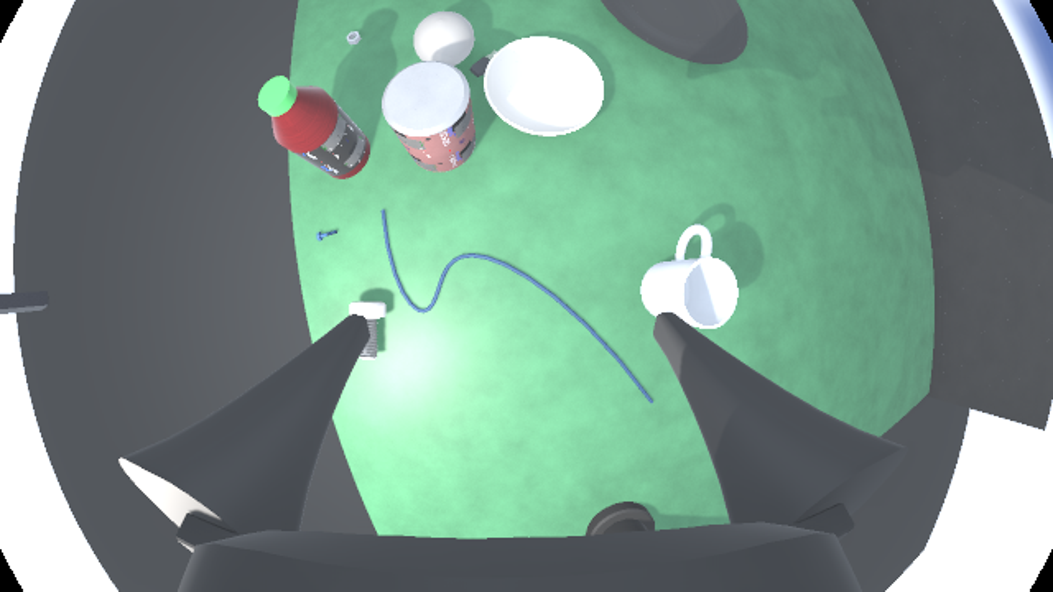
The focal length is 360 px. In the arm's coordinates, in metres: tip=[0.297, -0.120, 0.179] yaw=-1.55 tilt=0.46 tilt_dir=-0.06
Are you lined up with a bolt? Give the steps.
Bolt: at (371, 314)
Where the gripper would land: (500, 292)
Error right in the picture: about -0.128 m
Error up in the picture: about -0.019 m
Picture right, in the arm's axes = (cos(yaw), sin(yaw)) = (cos(-1.55), sin(-1.55)) = (0.021, -1.000)
Picture up, in the arm's axes = (-sin(yaw), cos(yaw)) = (1.000, 0.021)
Move = error right * picture right + error up * picture up = -0.128 * (0.021, -1.000) + (-0.019) * (1.000, 0.021) = (-0.022, 0.128) m
Target = tip + move = (0.297, -0.120) + (-0.022, 0.128) = (0.275, 0.008) m
Length of the move = sqrt((-0.022)^2 + 0.128^2) = 0.130 m
Lined up (within 0.02 m)? 0.130 >= 0.02, so no
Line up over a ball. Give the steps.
Ball: at (443, 38)
Where the gripper would land: (500, 292)
Error right in the picture: about -0.061 m
Error up in the picture: about 0.261 m
Picture right, in the arm's axes = (cos(yaw), sin(yaw)) = (cos(-1.55), sin(-1.55)) = (0.021, -1.000)
Picture up, in the arm's axes = (-sin(yaw), cos(yaw)) = (1.000, 0.021)
Move = error right * picture right + error up * picture up = -0.061 * (0.021, -1.000) + 0.261 * (1.000, 0.021) = (0.260, 0.066) m
Target = tip + move = (0.297, -0.120) + (0.260, 0.066) = (0.557, -0.054) m
Length of the move = sqrt(0.260^2 + 0.066^2) = 0.268 m
Lined up to begin with (within 0.02 m)? 0.268 >= 0.02, so no
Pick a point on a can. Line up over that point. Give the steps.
Can: at (431, 114)
Where the gripper would land: (500, 292)
Error right in the picture: about -0.056 m
Error up in the picture: about 0.145 m
Picture right, in the arm's axes = (cos(yaw), sin(yaw)) = (cos(-1.55), sin(-1.55)) = (0.021, -1.000)
Picture up, in the arm's axes = (-sin(yaw), cos(yaw)) = (1.000, 0.021)
Move = error right * picture right + error up * picture up = -0.056 * (0.021, -1.000) + 0.145 * (1.000, 0.021) = (0.144, 0.059) m
Target = tip + move = (0.297, -0.120) + (0.144, 0.059) = (0.441, -0.061) m
Length of the move = sqrt(0.144^2 + 0.059^2) = 0.156 m
Lined up to begin with (within 0.02 m)? 0.156 >= 0.02, so no
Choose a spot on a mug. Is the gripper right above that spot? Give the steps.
Mug: at (701, 285)
Where the gripper would land: (500, 292)
Error right in the picture: about 0.215 m
Error up in the picture: about 0.007 m
Picture right, in the arm's axes = (cos(yaw), sin(yaw)) = (cos(-1.55), sin(-1.55)) = (0.021, -1.000)
Picture up, in the arm's axes = (-sin(yaw), cos(yaw)) = (1.000, 0.021)
Move = error right * picture right + error up * picture up = 0.215 * (0.021, -1.000) + 0.007 * (1.000, 0.021) = (0.012, -0.215) m
Target = tip + move = (0.297, -0.120) + (0.012, -0.215) = (0.309, -0.335) m
Length of the move = sqrt(0.012^2 + (-0.215)^2) = 0.215 m
Lined up (within 0.02 m)? 0.215 >= 0.02, so no
